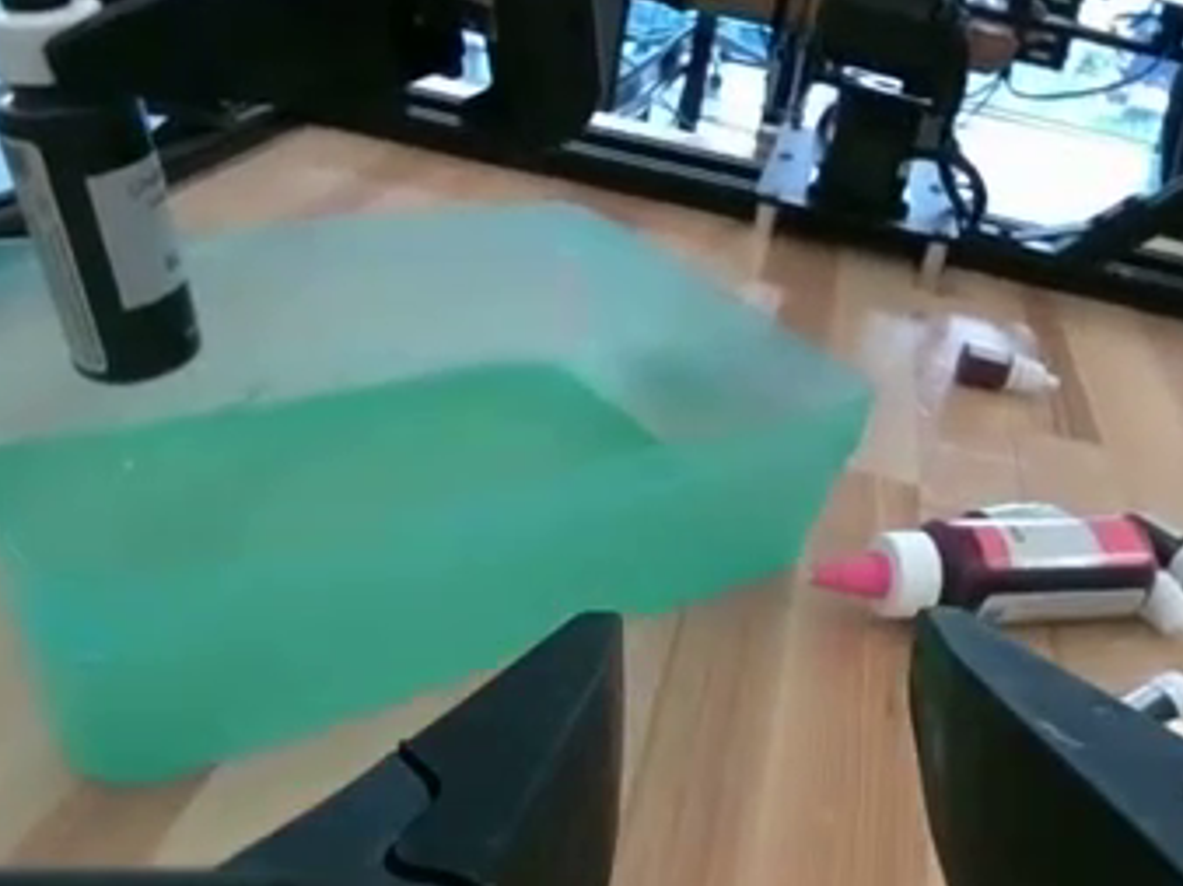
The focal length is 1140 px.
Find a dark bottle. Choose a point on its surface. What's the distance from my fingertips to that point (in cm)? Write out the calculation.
Where the fingertips would meet: pixel (777, 667), depth ~ 11.0 cm
Dark bottle: pixel (78, 141), depth ~ 26.8 cm
Forward = object depth - fingertip depth = 26.8 - 11.0 = 15.8 cm
Right of the fingertips ~ -15.1 cm
Down from the fingertips ~ -9.7 cm
Total distance = sqrt(forward**2 + right**2 + down**2) = sqrt(15.8**2 + (-15.1)**2 + (-9.7)**2) = 23.9 cm
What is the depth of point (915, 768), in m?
0.32
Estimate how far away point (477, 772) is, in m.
0.07
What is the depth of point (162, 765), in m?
0.27
